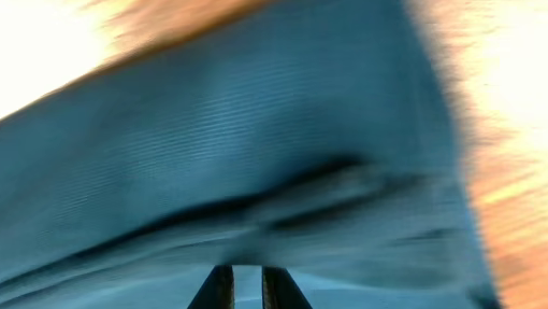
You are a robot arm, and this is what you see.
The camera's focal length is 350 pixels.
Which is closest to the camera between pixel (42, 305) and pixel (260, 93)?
Pixel (260, 93).
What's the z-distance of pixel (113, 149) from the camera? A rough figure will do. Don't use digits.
Ten centimetres.
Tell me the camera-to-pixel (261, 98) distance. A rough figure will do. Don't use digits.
Ten centimetres.
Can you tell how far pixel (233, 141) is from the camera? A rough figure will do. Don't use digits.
Ten centimetres.
